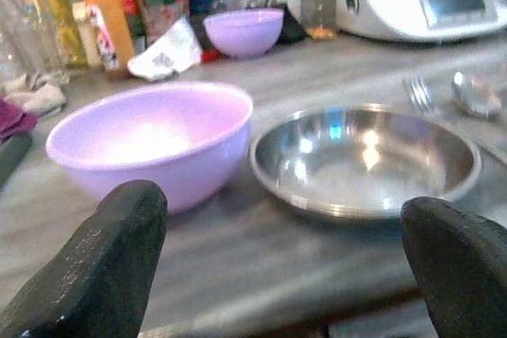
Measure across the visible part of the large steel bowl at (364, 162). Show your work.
True size ≈ 15.0 cm
Endpoints: (251, 162), (480, 162)
Size in pixels = 480 - 251 = 229 px
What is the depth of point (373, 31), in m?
0.624
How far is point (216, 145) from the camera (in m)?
0.223
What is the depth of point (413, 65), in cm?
52.0
